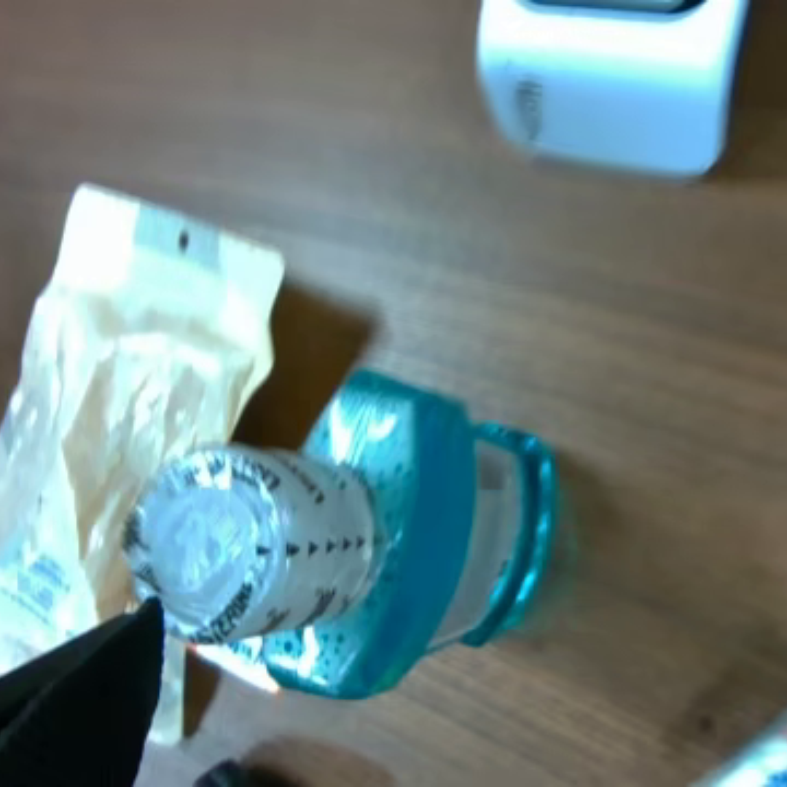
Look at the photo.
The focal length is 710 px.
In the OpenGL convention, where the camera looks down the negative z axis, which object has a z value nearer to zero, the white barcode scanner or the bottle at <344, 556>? The bottle
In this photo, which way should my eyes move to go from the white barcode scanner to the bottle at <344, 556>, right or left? Left
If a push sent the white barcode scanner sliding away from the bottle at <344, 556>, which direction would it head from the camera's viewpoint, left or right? Right
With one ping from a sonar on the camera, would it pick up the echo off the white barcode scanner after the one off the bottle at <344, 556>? Yes
